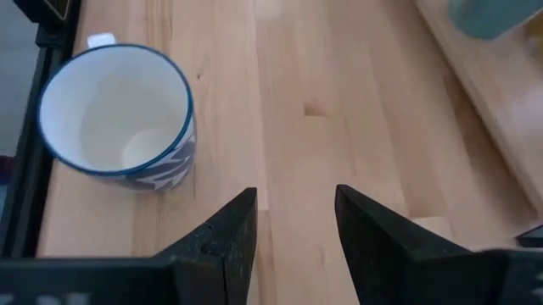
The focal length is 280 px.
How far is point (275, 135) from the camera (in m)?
0.285
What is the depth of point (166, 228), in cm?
23.9
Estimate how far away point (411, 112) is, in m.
0.322
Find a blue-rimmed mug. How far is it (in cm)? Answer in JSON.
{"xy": [119, 114], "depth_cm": 21.9}
